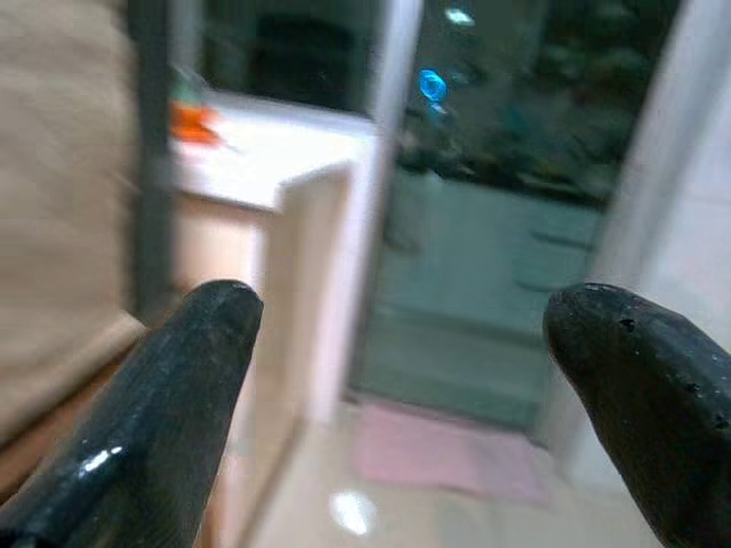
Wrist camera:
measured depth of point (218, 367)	7.6 centimeters
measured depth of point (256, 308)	10.3 centimeters
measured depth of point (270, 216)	61.3 centimeters
